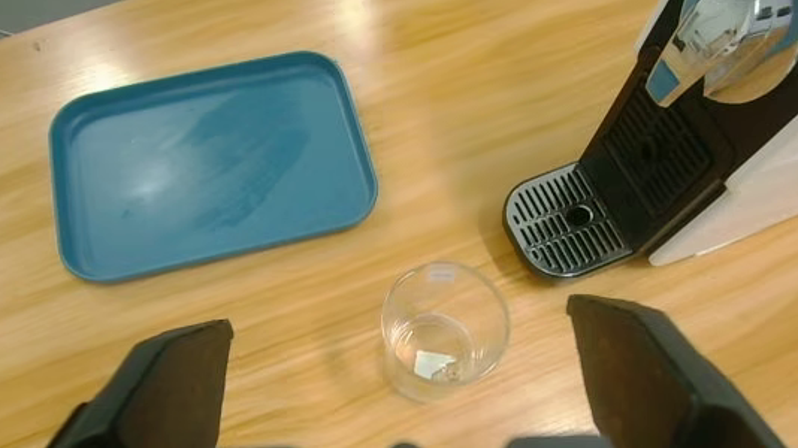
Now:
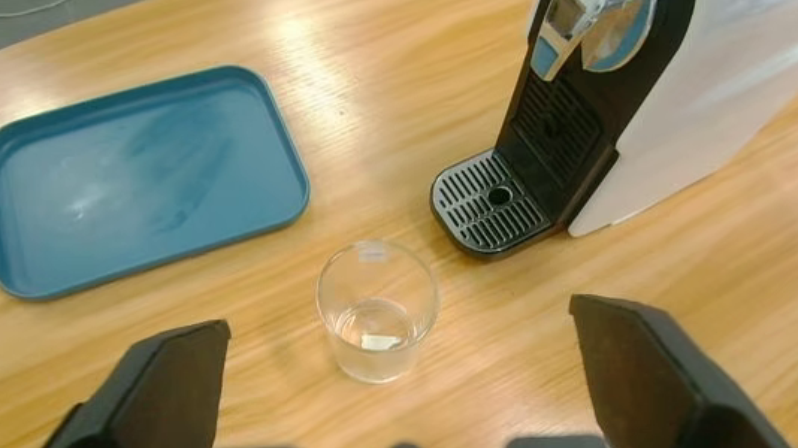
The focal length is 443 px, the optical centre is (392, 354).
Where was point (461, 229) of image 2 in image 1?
[533, 248]
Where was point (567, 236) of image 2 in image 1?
[646, 265]
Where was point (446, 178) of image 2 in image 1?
[522, 192]
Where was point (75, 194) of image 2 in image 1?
[143, 176]
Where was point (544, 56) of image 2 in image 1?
[663, 82]
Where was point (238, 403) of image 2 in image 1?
[286, 408]
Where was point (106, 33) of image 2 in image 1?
[184, 7]
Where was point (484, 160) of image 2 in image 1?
[566, 175]
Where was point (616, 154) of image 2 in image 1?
[723, 188]
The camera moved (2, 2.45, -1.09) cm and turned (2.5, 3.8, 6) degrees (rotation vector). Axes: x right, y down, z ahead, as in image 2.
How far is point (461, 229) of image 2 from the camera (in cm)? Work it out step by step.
Same point in image 1: (533, 248)
Lens distortion: small
Corrected for the turn = (533, 248) rotated by (-2.5, -3.8, -6) degrees = (490, 258)
Shift in x = 490 - 461 = 29 px
Pixels from centre = 490 - 392 = 98 px
Depth = (focal length · move right - pixels from centre · move ahead) / shift = (443 · 2 - 98 · (-1.09)) / 29 = (886 - (-106.82)) / 29 = 992.82 / 29 = 34.2 cm
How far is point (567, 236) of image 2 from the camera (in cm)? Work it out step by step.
Same point in image 1: (646, 265)
Lens distortion: small
Corrected for the turn = (646, 265) rotated by (-2.5, -3.8, -6) degrees = (597, 264)
Shift in x = 597 - 567 = 30 px
Pixels from centre = 597 - 392 = 205 px
Depth = (focal length · move right - pixels from centre · move ahead) / shift = (443 · 2 - 205 · (-1.09)) / 30 = (886 - (-223.45)) / 30 = 1109.45 / 30 = 37.0 cm
